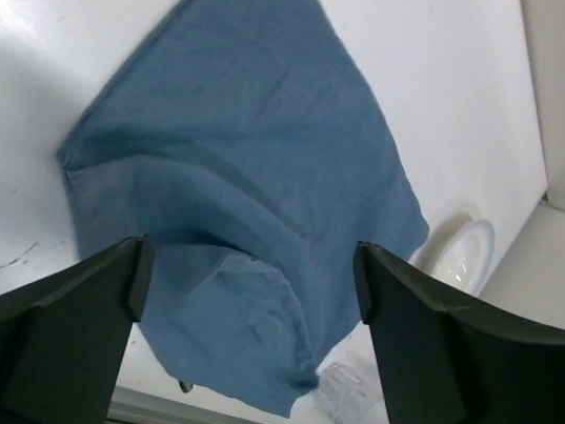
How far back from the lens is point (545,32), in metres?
Estimated at 0.621 m.

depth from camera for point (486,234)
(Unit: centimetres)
Its depth is about 75.9 cm.

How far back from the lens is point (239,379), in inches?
Around 19.4 in.

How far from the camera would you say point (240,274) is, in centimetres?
Around 42.8 cm.

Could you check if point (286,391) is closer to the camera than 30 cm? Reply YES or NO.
NO

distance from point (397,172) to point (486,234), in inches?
Roughly 13.0 in in a straight line.

